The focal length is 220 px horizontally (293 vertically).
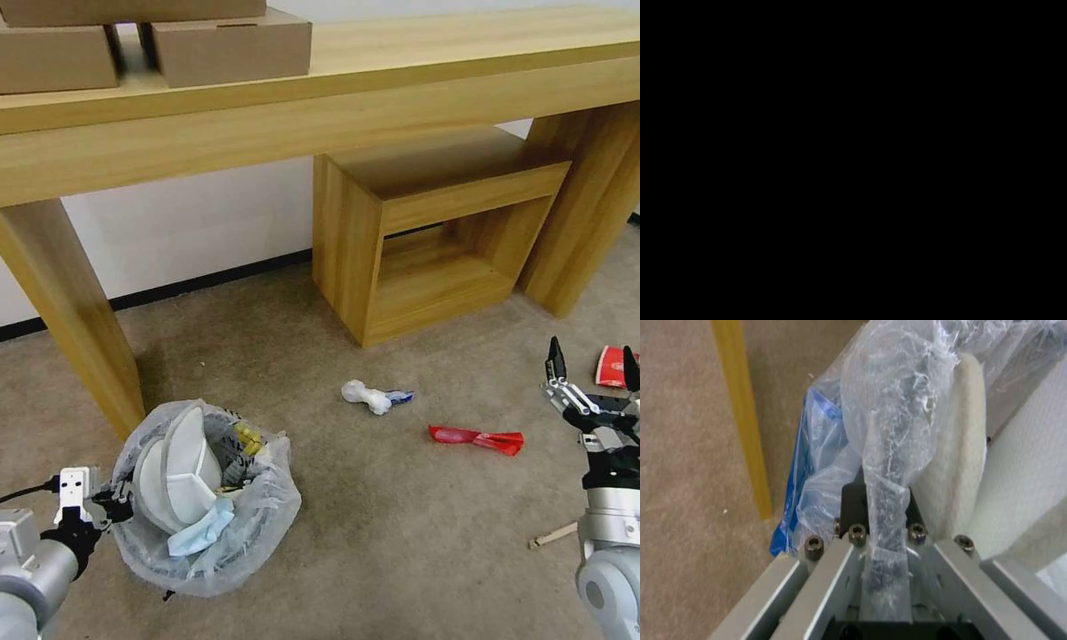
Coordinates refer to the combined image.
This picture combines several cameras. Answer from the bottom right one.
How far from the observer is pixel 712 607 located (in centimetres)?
32.2

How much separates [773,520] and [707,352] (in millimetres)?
421

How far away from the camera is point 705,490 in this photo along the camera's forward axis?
39.9 centimetres

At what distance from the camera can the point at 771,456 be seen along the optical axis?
1.502 feet

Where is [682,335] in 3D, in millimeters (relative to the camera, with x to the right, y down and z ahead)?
(-454, -292, 568)

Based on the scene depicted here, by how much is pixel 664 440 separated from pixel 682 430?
0.033 m

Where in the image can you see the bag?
[889,422]

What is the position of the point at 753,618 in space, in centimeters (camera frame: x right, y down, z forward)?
(-2.9, 2.9, 6.1)

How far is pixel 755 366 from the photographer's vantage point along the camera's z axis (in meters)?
0.571

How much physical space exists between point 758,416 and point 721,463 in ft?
0.387

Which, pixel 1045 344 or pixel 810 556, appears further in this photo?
pixel 1045 344

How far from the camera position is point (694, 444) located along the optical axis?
0.436m

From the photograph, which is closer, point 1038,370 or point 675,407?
point 1038,370

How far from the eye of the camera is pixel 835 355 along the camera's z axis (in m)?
0.656

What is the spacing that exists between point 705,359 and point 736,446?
0.240m

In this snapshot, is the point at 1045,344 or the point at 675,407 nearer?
the point at 1045,344

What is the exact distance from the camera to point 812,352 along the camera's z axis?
64.3 cm

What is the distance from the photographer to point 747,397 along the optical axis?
0.230 meters
